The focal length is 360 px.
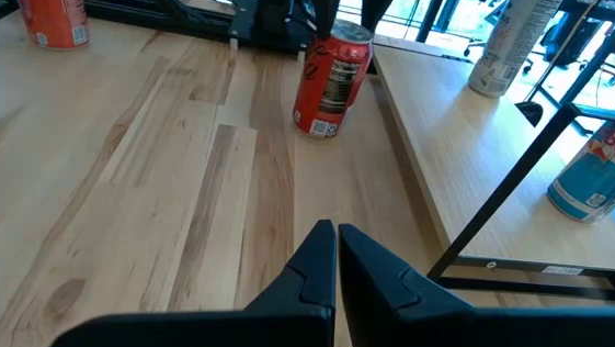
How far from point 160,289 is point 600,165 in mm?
372

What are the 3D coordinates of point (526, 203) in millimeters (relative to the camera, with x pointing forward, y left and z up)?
(338, -211, -29)

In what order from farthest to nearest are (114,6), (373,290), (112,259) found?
(114,6) > (112,259) > (373,290)

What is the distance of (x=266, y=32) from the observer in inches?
22.27

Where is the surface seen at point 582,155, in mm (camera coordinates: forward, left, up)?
(319, -251, 16)

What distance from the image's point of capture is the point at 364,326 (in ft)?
0.243

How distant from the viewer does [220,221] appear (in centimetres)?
30.6

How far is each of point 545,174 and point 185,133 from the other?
394mm

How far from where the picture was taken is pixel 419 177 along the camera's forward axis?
34.5 cm

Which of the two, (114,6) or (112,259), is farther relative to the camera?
(114,6)

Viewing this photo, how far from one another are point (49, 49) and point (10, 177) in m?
0.235

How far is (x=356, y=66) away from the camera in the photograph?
0.362 m

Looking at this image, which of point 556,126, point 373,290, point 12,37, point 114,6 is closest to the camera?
point 373,290

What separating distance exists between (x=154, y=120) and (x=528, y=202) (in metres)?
0.394

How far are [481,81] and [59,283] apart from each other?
20.90 inches

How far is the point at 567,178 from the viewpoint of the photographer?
13.11 inches

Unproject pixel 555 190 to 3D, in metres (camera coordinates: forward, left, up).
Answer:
(0.344, -0.243, -0.017)

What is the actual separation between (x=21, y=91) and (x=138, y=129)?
0.438ft

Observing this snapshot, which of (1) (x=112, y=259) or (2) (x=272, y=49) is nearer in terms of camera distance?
(1) (x=112, y=259)

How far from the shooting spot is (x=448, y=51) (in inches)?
25.29

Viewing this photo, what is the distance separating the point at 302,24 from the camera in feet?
1.963

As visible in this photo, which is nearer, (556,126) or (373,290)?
(373,290)

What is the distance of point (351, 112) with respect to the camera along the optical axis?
0.486 m
